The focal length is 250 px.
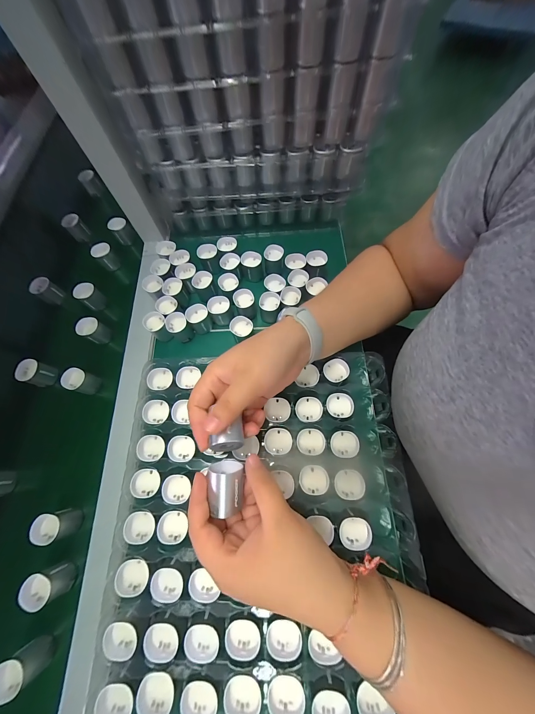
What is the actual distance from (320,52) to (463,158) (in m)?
0.19

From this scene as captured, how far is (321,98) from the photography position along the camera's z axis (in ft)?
0.94

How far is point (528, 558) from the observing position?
16.1cm

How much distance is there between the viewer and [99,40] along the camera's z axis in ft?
0.78

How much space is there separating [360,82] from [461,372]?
0.33 meters

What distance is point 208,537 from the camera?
189 millimetres

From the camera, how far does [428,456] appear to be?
0.22 metres

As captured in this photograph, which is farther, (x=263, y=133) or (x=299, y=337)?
(x=263, y=133)

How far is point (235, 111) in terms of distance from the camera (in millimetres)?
292

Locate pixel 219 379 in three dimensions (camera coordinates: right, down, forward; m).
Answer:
(-0.044, 0.021, 0.226)

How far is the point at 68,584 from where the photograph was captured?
0.878 ft

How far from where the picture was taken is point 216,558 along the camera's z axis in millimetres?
181

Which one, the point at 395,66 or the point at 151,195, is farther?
the point at 151,195

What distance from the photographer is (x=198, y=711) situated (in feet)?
0.68

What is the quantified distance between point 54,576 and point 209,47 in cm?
55.8

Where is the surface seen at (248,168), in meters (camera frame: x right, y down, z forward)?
(-0.026, -0.254, 0.337)

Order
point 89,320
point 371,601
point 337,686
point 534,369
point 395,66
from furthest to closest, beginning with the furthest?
point 89,320, point 395,66, point 337,686, point 371,601, point 534,369

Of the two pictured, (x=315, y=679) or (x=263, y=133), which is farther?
(x=263, y=133)

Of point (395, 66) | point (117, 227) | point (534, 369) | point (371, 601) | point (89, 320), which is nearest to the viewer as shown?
point (534, 369)

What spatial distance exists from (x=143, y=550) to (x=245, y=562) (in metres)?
0.13

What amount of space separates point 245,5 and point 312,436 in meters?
0.43

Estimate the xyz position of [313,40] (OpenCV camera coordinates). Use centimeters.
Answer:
(4.5, -31.0, 24.5)

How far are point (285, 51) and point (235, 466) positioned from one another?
0.42 metres
